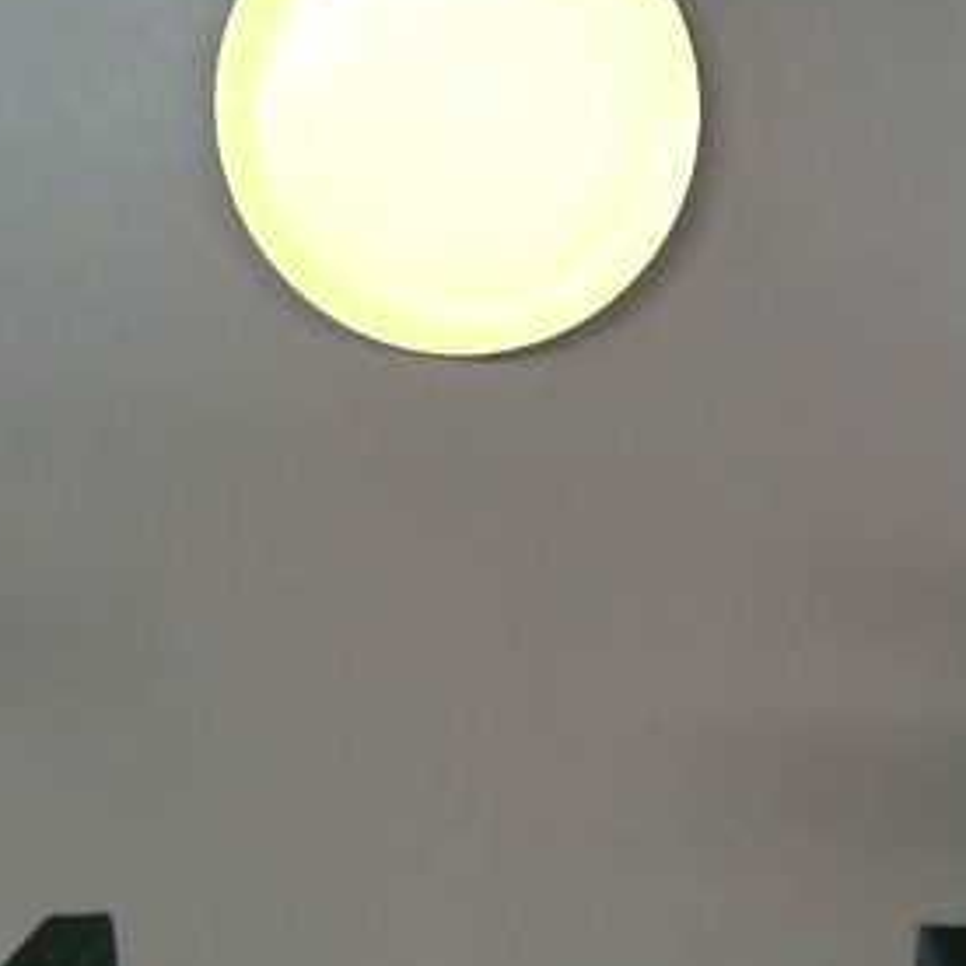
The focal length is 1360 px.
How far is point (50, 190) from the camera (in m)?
0.542
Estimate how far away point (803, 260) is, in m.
0.542
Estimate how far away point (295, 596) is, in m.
0.565
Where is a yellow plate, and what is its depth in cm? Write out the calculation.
Pixel: (453, 68)
Endpoints: (218, 106), (698, 106)
Apparent span = 698 - 218 = 480 px
Real span: about 18.5 cm
Distance = focal length * real span / apparent span = 1360 * 18.5 / 480 = 52.4 cm
